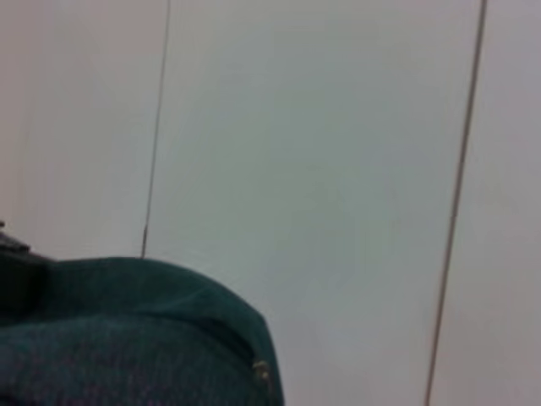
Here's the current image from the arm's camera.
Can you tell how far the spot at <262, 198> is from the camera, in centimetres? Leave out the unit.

51.3

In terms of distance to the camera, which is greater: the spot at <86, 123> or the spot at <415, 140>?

spot at <86, 123>

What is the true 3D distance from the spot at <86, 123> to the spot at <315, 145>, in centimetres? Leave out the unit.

40.4

